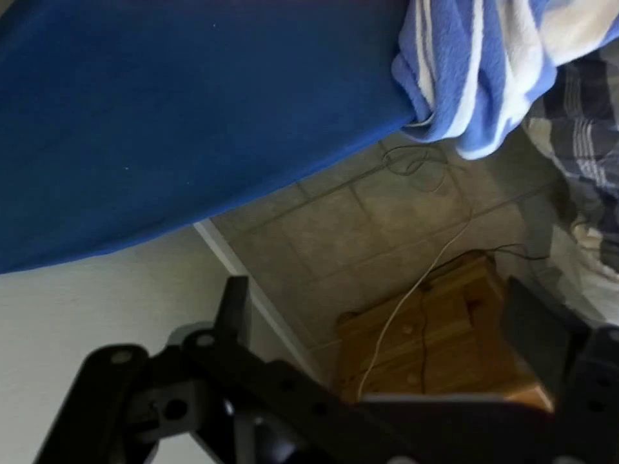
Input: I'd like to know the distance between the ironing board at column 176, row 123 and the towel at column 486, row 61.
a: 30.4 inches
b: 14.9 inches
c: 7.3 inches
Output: b
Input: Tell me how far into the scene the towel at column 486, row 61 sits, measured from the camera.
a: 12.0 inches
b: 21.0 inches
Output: b
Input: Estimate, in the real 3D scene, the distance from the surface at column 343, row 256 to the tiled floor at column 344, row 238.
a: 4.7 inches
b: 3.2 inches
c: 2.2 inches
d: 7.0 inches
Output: b
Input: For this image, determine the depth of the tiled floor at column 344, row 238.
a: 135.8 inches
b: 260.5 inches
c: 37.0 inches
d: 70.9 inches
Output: d
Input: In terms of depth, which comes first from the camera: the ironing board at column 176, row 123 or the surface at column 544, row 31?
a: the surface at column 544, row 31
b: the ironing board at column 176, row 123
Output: a
